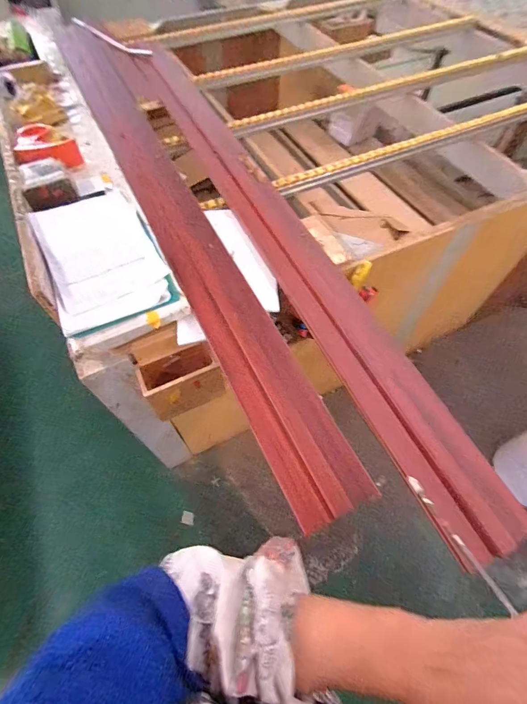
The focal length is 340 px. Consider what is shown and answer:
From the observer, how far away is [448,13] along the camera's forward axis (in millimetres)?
1888

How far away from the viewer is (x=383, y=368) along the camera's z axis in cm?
62.4

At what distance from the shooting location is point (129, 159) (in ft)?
3.167

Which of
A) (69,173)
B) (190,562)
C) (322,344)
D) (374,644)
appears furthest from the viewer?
(69,173)

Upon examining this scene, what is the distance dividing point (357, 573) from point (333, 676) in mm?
262

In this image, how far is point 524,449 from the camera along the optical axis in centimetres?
130.8

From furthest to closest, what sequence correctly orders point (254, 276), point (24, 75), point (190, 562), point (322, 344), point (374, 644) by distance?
1. point (24, 75)
2. point (254, 276)
3. point (322, 344)
4. point (190, 562)
5. point (374, 644)

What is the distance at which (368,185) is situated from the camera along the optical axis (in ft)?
6.155

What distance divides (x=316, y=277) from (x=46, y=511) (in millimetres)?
1378

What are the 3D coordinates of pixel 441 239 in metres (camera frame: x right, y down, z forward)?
(0.499, -0.313, 0.959)

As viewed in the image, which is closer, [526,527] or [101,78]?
[526,527]

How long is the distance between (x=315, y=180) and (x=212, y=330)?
58.4 centimetres

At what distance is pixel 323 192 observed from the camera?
6.098ft

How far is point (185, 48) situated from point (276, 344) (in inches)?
70.66

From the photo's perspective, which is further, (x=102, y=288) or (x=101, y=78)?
(x=101, y=78)

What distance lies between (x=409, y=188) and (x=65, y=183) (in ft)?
5.734

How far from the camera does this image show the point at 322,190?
1.859 m

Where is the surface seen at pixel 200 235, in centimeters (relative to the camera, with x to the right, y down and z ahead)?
(-15.0, -27.5, 81.2)

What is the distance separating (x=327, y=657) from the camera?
0.246 metres

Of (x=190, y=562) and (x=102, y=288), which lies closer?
(x=190, y=562)

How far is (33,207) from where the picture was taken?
792 millimetres

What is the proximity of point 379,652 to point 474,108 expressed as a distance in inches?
98.39

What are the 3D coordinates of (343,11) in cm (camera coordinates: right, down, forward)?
(47.4, -201.2, 202.8)
